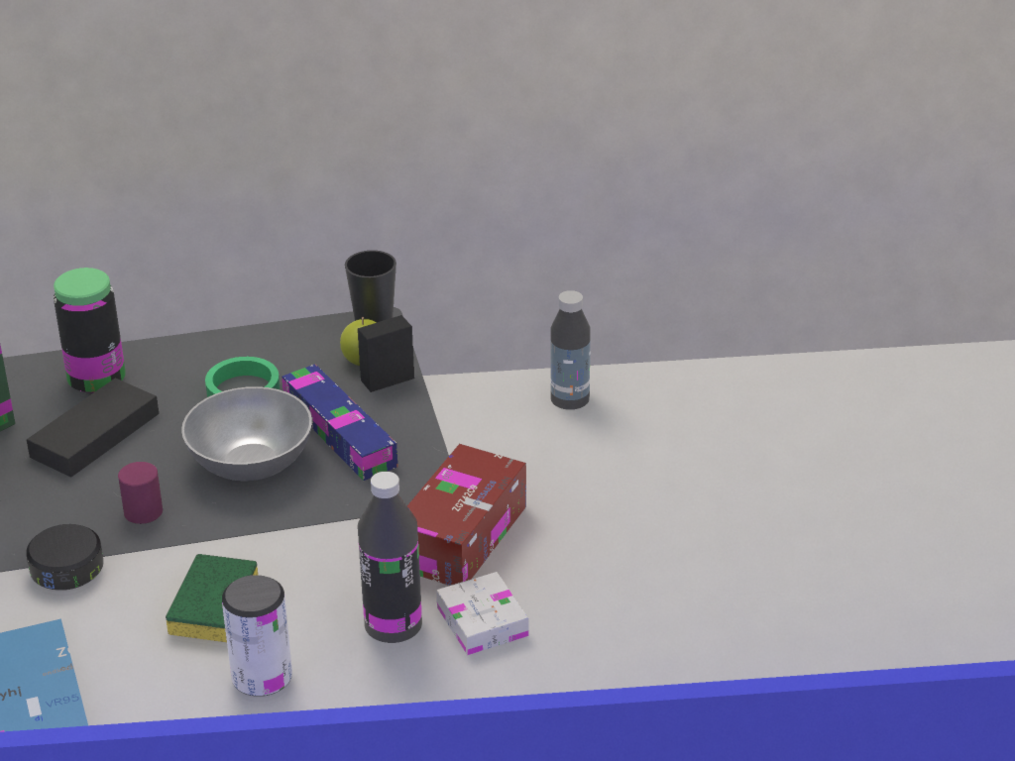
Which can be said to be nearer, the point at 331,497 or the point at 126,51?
the point at 331,497

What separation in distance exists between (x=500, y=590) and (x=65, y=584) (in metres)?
0.50

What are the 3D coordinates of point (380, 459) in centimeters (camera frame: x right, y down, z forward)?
(-15.6, 9.6, 250.1)

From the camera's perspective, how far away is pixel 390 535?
2.19m

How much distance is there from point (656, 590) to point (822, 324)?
0.92 meters

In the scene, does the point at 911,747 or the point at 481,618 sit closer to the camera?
the point at 911,747

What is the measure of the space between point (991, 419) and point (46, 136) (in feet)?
4.37

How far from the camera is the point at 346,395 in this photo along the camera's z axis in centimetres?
258.3

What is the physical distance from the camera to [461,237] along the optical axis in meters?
2.99

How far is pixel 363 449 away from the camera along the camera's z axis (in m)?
2.49

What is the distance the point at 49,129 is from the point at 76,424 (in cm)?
49.4

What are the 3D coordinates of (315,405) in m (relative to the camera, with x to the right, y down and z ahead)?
(-0.241, 0.032, 2.567)

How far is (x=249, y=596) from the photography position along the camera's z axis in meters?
2.15

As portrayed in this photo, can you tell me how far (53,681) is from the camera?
2213 millimetres

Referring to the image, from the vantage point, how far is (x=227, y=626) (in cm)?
215.9

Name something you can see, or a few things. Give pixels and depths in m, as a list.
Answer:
- box (467,512): 2.346 m
- jar (88,329): 2.597 m

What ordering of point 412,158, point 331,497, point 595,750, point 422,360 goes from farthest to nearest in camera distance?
point 422,360, point 412,158, point 331,497, point 595,750

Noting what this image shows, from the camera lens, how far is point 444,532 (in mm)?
2318
